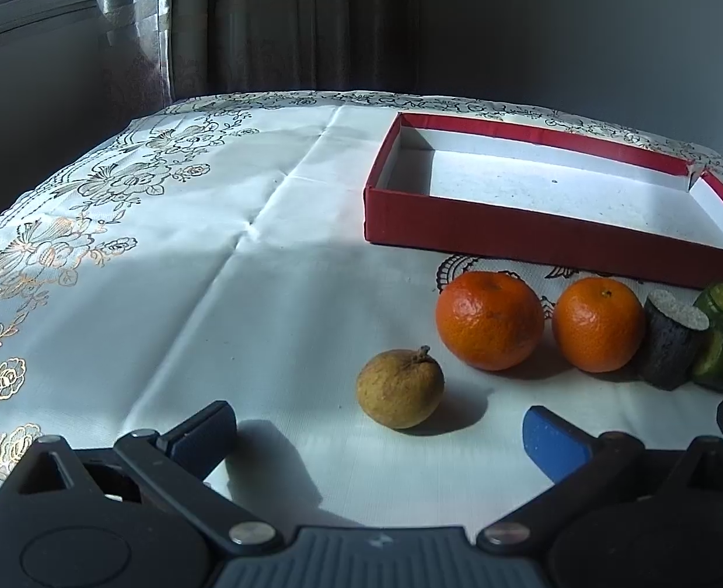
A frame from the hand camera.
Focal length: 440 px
z offset pixel (379, 103) from pixel (181, 253):
28.5 centimetres
farther one between pixel (356, 224) and pixel (516, 323):
pixel (356, 224)
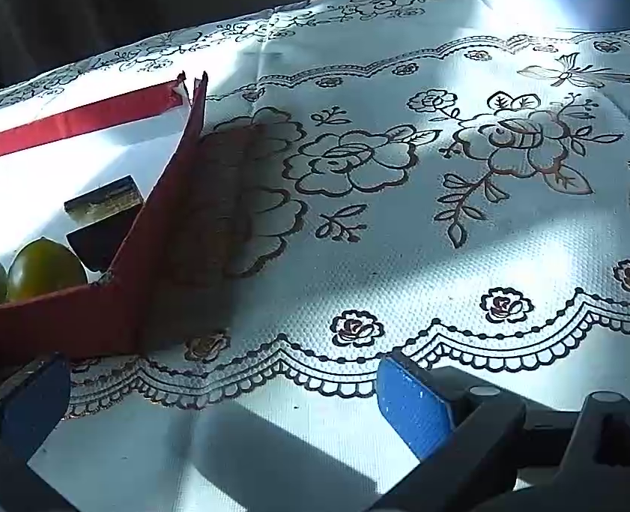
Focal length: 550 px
farther one between pixel (186, 97) and pixel (138, 299):
pixel (186, 97)
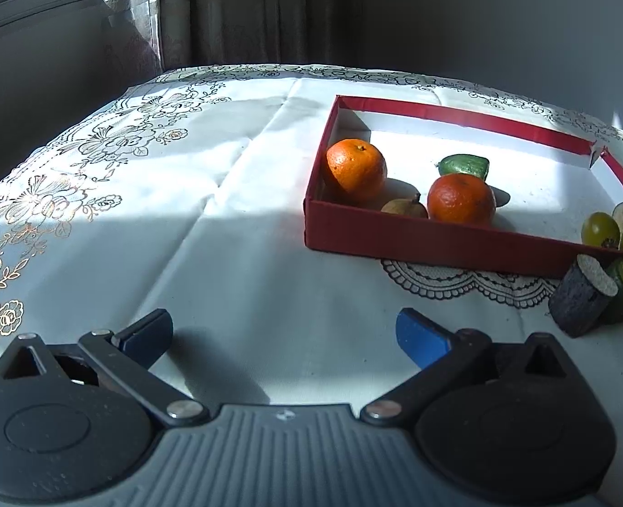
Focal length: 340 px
farther one between pixel (427, 11) and pixel (77, 214):
pixel (427, 11)
